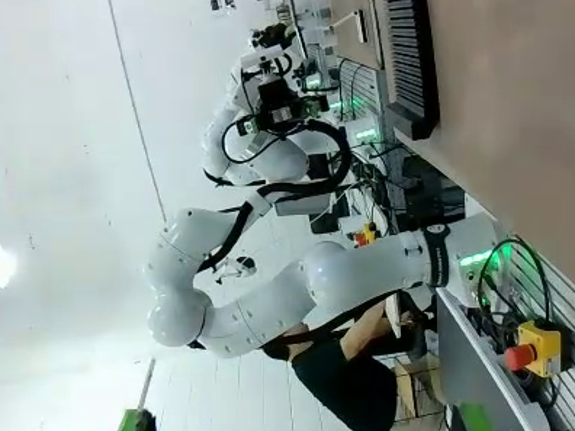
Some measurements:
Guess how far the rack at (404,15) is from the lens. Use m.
0.79 metres.

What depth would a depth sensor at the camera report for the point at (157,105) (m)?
5.30 metres.

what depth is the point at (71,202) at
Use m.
5.47 metres.

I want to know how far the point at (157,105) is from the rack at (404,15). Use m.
4.84 metres.

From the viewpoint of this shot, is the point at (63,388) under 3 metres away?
No.

